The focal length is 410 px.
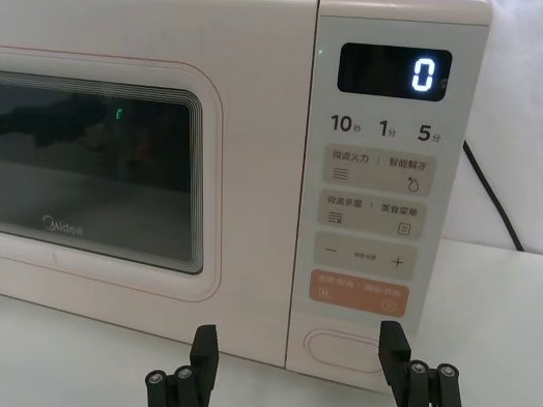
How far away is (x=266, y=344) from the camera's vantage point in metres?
0.284

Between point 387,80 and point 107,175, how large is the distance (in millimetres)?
192

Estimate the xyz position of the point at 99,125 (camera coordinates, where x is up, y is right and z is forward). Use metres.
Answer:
(0.050, -0.111, 0.267)

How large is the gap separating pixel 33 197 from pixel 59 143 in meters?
0.055

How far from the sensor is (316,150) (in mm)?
225

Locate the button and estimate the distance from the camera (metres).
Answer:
(347, 349), 0.266 metres

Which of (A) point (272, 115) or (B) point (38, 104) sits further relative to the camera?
(B) point (38, 104)

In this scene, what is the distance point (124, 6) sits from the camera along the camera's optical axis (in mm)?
227

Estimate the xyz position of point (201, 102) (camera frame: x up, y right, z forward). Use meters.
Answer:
(0.059, -0.040, 0.236)

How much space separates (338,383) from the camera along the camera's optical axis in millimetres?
296

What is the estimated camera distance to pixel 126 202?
0.284 metres

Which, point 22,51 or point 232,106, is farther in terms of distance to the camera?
point 22,51

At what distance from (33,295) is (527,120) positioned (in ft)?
1.723

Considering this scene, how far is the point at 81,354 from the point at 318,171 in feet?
0.762

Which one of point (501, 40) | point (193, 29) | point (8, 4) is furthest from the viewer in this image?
point (501, 40)

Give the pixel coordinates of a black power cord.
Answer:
[493, 198]

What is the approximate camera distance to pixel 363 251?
23.8 cm

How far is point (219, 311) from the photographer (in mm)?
286

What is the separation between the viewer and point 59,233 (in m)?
0.314
